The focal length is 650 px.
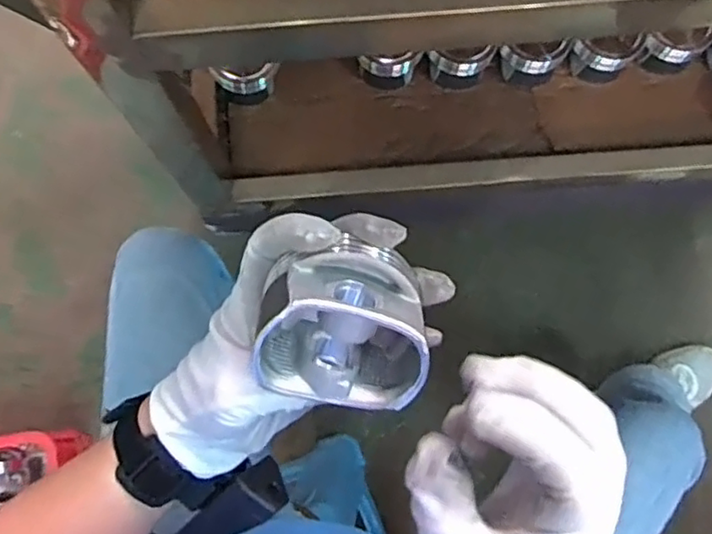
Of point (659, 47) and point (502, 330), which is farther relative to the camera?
point (502, 330)

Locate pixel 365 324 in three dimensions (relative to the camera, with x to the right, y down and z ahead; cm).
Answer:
(0.4, 2.4, 27.8)

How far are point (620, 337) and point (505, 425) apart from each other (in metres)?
1.032

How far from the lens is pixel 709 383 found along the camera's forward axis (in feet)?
3.706

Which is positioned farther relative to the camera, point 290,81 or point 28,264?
point 28,264

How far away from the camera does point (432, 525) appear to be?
0.265m

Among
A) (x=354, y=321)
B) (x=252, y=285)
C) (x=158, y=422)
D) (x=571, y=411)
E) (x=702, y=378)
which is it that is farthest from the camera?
(x=702, y=378)

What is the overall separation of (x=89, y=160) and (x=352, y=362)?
1.058m

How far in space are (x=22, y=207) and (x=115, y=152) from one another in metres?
0.196

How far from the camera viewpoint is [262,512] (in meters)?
0.368

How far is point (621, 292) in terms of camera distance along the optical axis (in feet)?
3.867

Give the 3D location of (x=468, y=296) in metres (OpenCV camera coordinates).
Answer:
(0.228, 0.061, 1.322)

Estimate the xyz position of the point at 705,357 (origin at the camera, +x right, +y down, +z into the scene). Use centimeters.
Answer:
(61.1, 15.9, 113.9)

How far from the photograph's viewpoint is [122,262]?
0.729 m

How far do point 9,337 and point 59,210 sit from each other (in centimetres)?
24.5

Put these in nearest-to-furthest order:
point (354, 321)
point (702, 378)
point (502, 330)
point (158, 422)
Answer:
point (354, 321)
point (158, 422)
point (702, 378)
point (502, 330)

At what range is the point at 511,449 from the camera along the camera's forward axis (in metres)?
0.240

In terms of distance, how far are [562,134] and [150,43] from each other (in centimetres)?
49.4

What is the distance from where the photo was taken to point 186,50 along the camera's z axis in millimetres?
373

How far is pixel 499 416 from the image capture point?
0.794 ft

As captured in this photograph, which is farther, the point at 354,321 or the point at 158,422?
the point at 158,422

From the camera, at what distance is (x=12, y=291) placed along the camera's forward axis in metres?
1.175

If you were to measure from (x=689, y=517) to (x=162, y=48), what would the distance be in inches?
47.81
